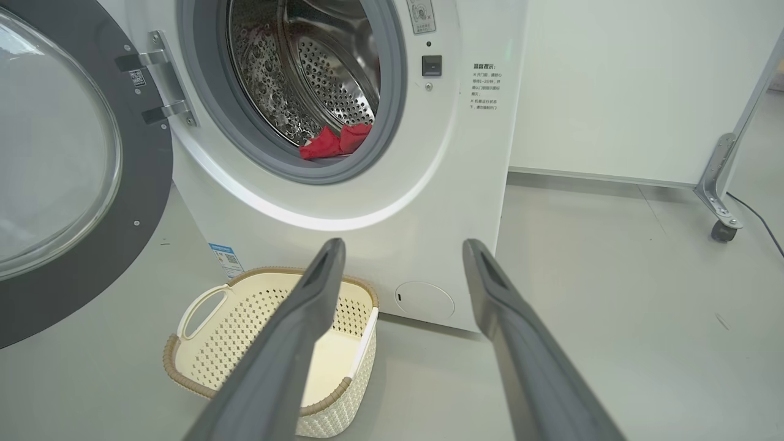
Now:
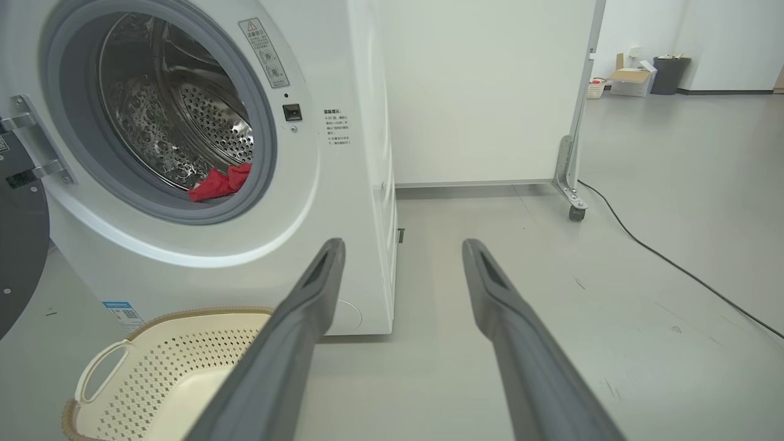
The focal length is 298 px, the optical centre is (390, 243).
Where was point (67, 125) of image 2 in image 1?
[197, 66]
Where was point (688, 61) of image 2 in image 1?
out of view
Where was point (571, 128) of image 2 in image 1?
[737, 125]
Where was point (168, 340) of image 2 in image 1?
[262, 291]
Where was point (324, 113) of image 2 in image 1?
[474, 67]
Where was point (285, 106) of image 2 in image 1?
[425, 58]
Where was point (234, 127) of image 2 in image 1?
[343, 87]
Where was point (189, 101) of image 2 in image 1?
[304, 56]
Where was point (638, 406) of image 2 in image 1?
out of view
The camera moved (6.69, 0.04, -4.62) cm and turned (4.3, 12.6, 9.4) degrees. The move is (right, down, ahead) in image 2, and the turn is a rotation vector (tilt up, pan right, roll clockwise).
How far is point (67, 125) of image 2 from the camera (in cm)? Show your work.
Same point in image 1: (197, 66)
Lens distortion: too large to triangulate
Estimated depth: about 38.8 cm
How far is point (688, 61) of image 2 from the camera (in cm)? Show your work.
Same point in image 1: out of view, so can't triangulate
Estimated depth: about 215.3 cm
